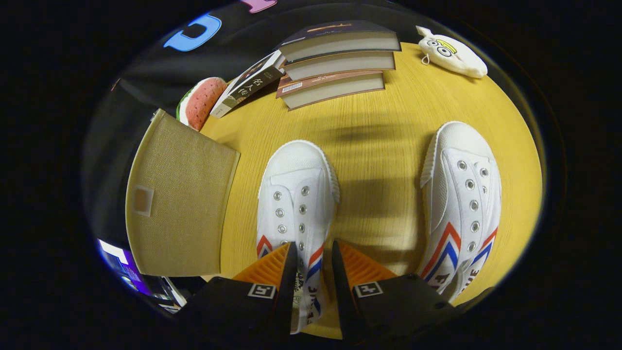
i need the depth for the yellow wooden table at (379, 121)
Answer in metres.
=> 0.184 metres
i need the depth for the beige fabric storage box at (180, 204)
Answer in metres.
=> 0.165 metres
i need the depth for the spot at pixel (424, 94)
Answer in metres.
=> 0.165 metres
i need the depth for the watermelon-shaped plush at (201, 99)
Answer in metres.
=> 0.371 metres
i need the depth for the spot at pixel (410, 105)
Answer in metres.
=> 0.171 metres
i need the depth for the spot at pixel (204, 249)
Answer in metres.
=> 0.202 metres
